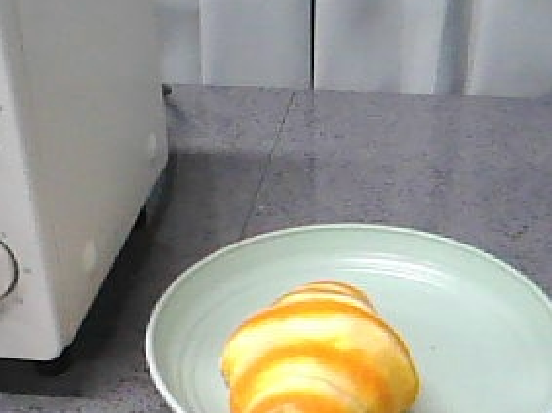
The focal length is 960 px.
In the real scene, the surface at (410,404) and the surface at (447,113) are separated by 0.37m, point to point.
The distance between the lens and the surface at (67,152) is 0.42m.
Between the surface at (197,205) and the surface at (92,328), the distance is 0.14m.
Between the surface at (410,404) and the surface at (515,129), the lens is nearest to the surface at (410,404).
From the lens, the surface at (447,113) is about 0.73m away.
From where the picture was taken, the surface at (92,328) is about 0.50m away.
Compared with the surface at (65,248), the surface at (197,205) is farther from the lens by 0.19m.
